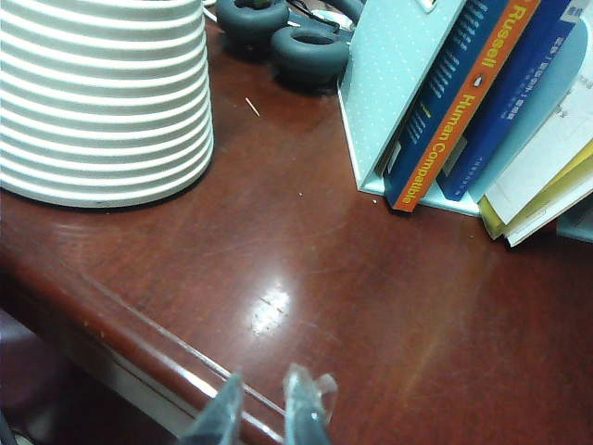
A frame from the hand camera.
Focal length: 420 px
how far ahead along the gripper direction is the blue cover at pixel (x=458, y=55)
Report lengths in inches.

About 9in, forward only.

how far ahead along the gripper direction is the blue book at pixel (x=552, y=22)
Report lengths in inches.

About 10in, forward only.

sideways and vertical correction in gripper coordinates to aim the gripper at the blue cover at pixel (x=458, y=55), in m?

Move 0.11m right and 0.04m up.

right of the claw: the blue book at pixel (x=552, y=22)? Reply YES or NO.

YES

